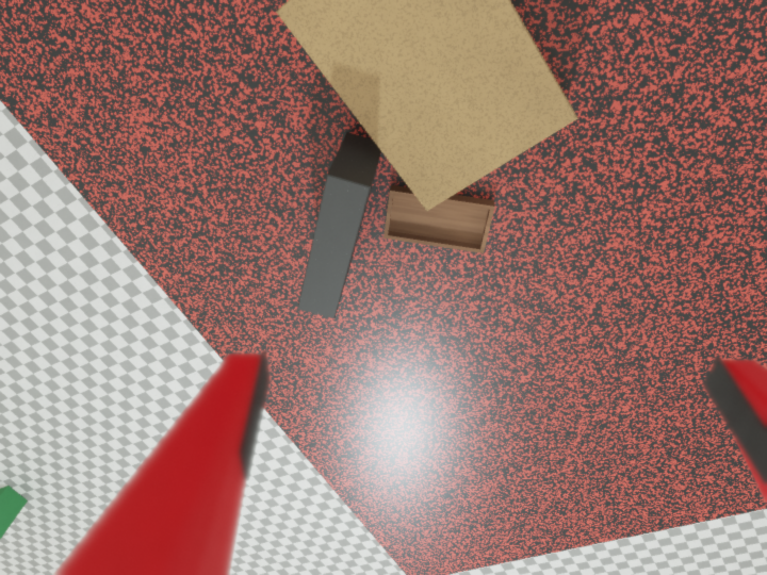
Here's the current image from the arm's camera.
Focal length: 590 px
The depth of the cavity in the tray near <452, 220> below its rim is 0.8 centimetres.
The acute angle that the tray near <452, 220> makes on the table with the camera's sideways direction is 7 deg.
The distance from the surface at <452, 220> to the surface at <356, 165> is 11.1 centimetres.
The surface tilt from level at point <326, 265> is 0 deg.
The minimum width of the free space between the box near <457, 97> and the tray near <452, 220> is 0.3 centimetres.
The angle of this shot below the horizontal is 56 deg.
